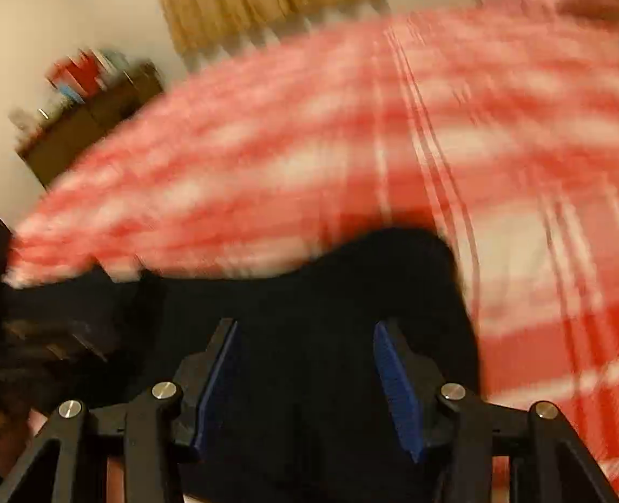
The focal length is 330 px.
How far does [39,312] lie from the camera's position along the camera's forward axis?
286 mm

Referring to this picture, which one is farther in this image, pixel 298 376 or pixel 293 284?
pixel 293 284

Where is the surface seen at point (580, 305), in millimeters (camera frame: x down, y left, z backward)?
(27, -128, -117)

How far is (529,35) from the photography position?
1.683 feet

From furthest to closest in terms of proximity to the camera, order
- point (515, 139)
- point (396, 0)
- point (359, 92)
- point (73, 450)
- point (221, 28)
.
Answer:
1. point (221, 28)
2. point (396, 0)
3. point (359, 92)
4. point (515, 139)
5. point (73, 450)

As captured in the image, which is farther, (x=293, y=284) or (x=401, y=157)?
(x=401, y=157)

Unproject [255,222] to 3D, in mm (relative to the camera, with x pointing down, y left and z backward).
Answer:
(-25, 47, -286)

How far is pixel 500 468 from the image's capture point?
0.307ft

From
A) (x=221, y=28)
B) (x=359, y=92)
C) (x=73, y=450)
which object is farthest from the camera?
(x=221, y=28)

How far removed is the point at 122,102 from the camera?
1957mm

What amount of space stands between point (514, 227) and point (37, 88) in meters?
2.899

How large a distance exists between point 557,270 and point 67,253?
54.9cm

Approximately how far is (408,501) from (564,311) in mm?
108

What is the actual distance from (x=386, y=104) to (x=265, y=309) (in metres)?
0.326

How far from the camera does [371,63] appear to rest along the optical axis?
22.65 inches

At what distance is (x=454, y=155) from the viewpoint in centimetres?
26.6

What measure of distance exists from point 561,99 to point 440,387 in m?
0.415

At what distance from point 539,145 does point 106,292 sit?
0.417m

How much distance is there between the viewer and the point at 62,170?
1690mm

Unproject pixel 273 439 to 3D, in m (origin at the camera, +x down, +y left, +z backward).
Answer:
(0.091, 0.017, -0.142)

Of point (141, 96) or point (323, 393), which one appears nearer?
point (323, 393)

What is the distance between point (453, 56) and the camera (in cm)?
49.3

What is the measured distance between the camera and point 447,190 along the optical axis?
232mm
